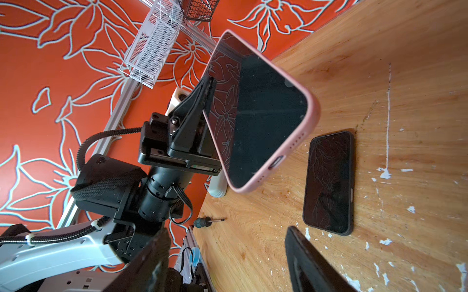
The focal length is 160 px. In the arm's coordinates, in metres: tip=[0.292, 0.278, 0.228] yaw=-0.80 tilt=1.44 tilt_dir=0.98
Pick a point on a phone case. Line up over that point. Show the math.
Phone case: pixel (296, 144)
Going straight down, the gripper lands at: (404, 286)
Offset right in the image ≈ 0.055 m (as if seen from straight overhead; perspective puts the point's pixel left of the landing spot)
Offset up in the image ≈ 0.028 m
Image right, in the arm's axes = (cos(yaw), sin(yaw)) = (cos(-0.80), sin(-0.80)) = (0.697, -0.717)
Image up, in the arm's axes = (-sin(yaw), cos(yaw)) = (0.717, 0.697)
Move = offset right × image right + offset up × image up = 0.055 × (0.697, -0.717) + 0.028 × (0.717, 0.697) = (0.058, -0.020) m
Target = tip + move = (0.292, 0.278) + (0.058, -0.020) = (0.350, 0.258) m
Distance to move = √(0.058² + (-0.020)²) = 0.061 m
Lined up to begin with (within 0.02 m)? 0.061 ≥ 0.02, so no
